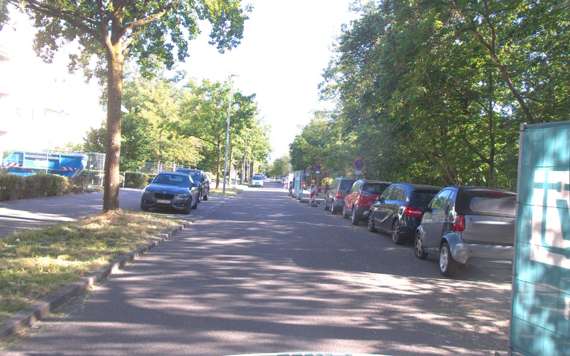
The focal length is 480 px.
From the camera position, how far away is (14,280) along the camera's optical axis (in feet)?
19.9

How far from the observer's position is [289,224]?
51.7 feet

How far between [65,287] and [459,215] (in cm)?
611

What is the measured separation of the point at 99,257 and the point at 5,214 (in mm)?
6981

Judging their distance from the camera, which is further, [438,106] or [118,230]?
[438,106]

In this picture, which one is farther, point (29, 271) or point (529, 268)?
point (29, 271)

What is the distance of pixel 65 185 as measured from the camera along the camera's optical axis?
820 inches

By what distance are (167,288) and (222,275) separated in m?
1.18

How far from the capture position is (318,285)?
697 cm

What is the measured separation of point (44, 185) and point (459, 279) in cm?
1693

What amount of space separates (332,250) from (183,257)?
10.5 ft

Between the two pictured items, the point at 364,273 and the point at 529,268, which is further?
the point at 364,273

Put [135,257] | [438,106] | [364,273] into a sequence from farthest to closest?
[438,106] → [135,257] → [364,273]

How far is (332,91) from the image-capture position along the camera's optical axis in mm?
39167

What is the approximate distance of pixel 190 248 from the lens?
400 inches

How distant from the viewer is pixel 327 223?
16.4 metres

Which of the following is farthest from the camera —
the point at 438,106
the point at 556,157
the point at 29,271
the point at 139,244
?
the point at 438,106

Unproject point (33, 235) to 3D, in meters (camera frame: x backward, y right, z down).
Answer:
(-9.28, -4.96, 1.11)

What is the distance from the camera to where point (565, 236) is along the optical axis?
3.59 metres

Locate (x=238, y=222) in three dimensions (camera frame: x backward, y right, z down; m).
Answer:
(-15.79, -1.69, 1.50)

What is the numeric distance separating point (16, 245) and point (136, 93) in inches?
2084

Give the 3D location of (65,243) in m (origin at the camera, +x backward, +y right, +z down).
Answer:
(-9.21, -4.31, 1.26)

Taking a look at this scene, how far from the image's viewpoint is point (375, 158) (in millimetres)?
26571
